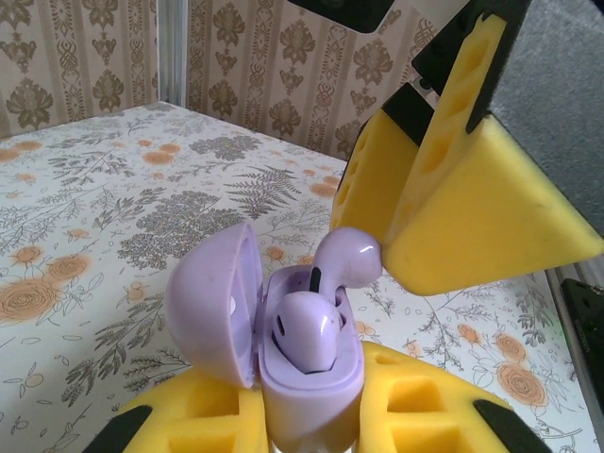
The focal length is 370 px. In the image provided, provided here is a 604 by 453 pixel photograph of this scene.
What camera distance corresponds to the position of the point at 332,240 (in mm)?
84

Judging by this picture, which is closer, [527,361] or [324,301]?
[324,301]

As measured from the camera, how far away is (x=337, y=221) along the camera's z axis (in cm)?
14.0

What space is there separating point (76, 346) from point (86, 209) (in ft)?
0.60

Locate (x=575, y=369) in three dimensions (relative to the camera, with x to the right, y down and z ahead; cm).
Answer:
(24.4, 12.9, 32.9)

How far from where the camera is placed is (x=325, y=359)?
65 millimetres

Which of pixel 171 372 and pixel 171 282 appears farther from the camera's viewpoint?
pixel 171 372

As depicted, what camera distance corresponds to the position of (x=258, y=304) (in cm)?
8.5

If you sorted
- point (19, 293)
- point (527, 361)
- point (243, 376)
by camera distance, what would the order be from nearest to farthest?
point (243, 376) < point (19, 293) < point (527, 361)

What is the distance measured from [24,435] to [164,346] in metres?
0.09

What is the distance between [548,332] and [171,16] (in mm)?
781

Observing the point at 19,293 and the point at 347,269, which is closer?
the point at 347,269

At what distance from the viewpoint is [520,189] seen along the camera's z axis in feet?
0.22

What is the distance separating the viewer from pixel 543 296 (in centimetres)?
41.4

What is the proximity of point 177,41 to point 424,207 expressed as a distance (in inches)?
30.81

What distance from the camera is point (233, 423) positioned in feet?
0.19

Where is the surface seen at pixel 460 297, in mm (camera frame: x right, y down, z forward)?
(162, 74, 383)

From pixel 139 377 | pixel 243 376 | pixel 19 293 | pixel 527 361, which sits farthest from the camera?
pixel 527 361

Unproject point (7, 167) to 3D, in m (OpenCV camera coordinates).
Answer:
(-0.347, -0.069, 0.423)

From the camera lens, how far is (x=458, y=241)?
2.99 inches

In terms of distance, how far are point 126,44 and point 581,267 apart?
2.636 ft

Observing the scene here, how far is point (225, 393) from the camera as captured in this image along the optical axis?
0.07 m

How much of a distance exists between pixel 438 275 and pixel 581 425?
303 millimetres
